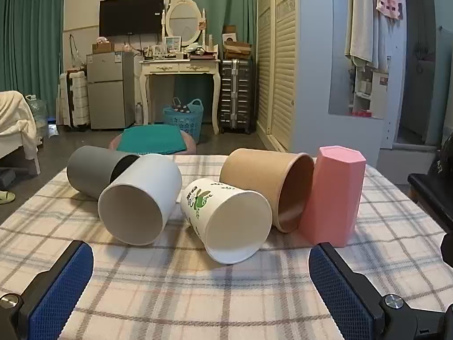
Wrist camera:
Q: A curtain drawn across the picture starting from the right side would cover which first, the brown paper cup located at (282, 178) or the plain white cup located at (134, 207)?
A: The brown paper cup
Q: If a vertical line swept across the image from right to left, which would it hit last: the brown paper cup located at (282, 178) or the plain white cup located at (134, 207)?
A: The plain white cup
